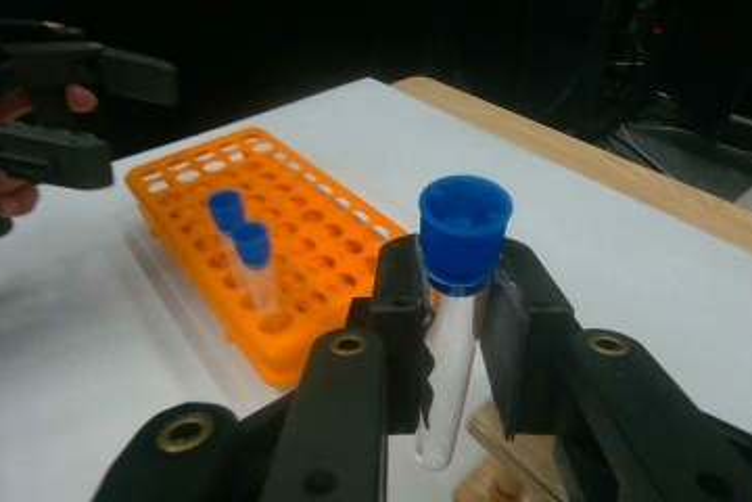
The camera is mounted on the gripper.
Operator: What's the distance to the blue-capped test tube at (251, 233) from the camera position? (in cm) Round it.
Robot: Somewhere near 20 cm.
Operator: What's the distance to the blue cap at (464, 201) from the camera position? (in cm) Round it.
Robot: Somewhere near 7 cm.
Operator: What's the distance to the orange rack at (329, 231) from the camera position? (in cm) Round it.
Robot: Somewhere near 32 cm.
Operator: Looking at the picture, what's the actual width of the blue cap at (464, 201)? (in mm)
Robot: Around 13 mm across.
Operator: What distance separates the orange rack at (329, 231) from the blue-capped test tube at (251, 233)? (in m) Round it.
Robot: Estimated: 0.12 m.
